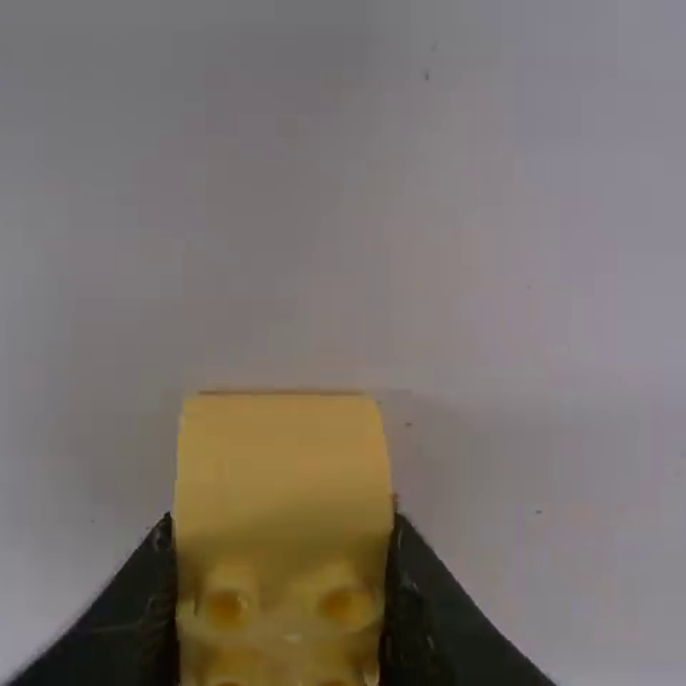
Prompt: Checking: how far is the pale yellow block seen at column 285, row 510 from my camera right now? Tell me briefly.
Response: The pale yellow block seen at column 285, row 510 sits about 3in away.

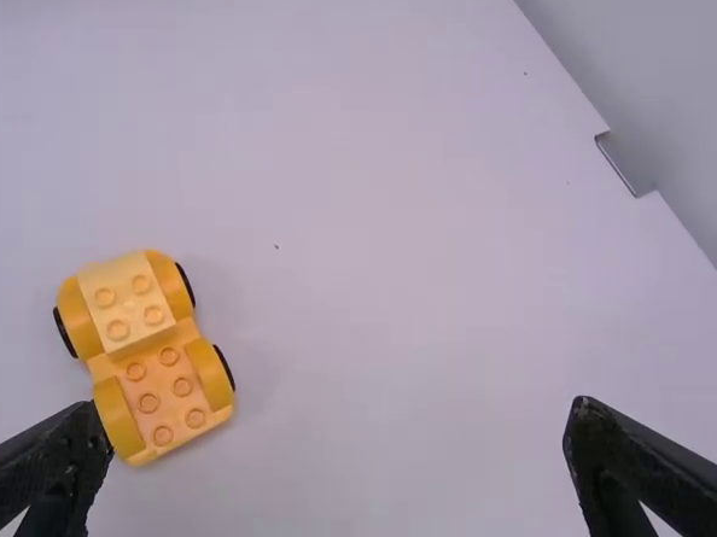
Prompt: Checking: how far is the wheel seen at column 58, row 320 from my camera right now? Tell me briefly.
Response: The wheel seen at column 58, row 320 sits about 8in away.

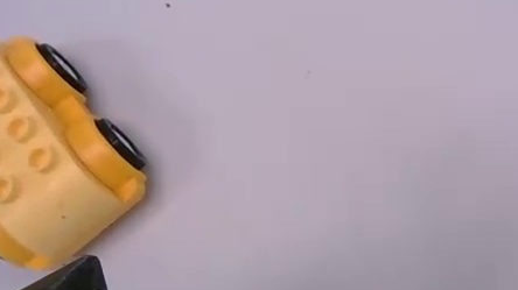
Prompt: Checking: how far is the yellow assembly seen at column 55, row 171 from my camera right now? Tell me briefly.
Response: The yellow assembly seen at column 55, row 171 sits about 6in away.

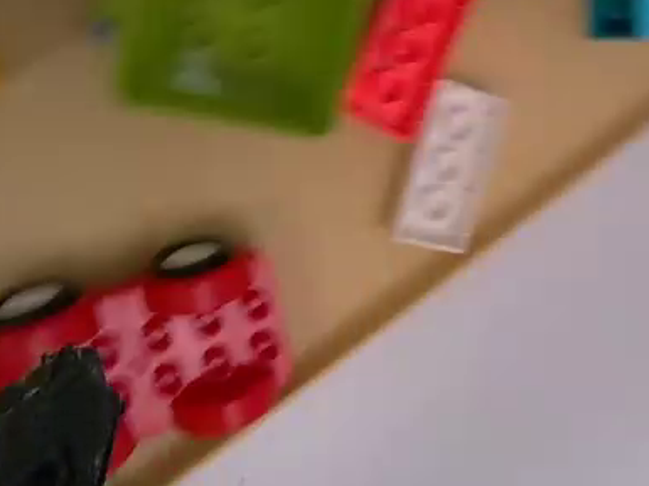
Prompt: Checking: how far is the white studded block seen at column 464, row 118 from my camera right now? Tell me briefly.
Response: The white studded block seen at column 464, row 118 sits about 10in away.

